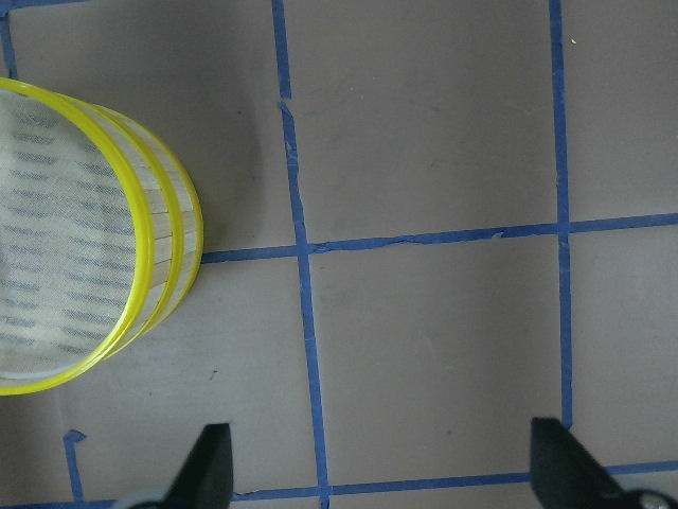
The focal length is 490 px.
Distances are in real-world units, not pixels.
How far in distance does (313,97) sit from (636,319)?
35.7cm

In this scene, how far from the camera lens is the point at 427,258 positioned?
0.448 metres

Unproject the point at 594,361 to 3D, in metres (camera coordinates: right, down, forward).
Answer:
(0.237, 0.098, 0.457)

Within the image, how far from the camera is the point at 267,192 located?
444 millimetres

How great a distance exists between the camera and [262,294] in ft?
1.497

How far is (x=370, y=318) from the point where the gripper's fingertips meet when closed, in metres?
0.297

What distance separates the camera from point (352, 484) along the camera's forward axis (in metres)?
0.479

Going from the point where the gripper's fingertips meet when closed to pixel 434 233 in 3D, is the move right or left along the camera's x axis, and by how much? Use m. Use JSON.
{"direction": "right", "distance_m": 0.073}

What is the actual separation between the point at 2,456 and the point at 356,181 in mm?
441

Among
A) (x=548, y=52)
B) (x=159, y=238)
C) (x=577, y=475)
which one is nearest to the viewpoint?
(x=577, y=475)

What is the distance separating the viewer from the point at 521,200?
17.29 inches

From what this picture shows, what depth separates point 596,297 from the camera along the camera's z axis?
1.474 feet

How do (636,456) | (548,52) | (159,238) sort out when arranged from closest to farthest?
(159,238) < (548,52) < (636,456)

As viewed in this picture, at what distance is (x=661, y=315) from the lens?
1.477ft

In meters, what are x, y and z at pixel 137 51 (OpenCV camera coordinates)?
(-0.178, -0.179, 0.429)

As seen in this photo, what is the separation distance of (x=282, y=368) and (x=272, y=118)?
9.06 inches

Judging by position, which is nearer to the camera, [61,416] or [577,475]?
[577,475]

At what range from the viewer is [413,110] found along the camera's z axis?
0.431 meters

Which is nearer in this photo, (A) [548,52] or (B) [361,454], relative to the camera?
(A) [548,52]

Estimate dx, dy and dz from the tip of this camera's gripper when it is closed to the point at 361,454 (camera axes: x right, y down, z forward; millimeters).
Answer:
(8, 134, 315)

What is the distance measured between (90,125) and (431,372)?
34.6cm

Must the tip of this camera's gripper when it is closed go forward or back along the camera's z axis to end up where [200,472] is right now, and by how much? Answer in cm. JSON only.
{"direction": "back", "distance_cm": 4.2}

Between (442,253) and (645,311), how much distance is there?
19.5cm

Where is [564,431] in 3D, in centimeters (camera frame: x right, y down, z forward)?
(6.1, 4.8, 13.4)

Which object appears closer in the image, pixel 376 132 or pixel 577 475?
pixel 577 475

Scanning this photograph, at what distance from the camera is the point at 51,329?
1.217 ft

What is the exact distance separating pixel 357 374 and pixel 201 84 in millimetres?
299
